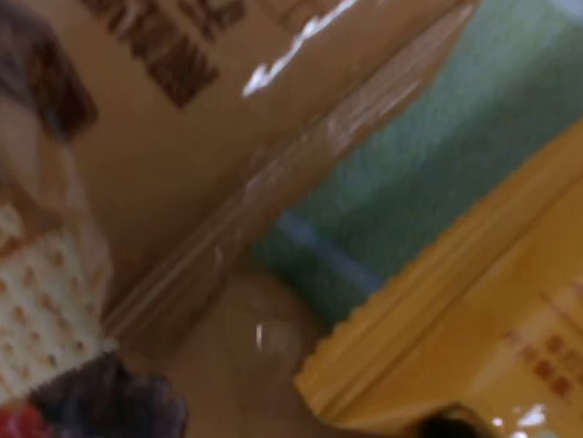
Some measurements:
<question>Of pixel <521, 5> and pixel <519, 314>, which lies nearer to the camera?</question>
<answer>pixel <519, 314></answer>
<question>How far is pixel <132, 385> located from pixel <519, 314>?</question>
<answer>0.051 m</answer>
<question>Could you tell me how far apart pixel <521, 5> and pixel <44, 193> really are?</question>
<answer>0.068 m</answer>
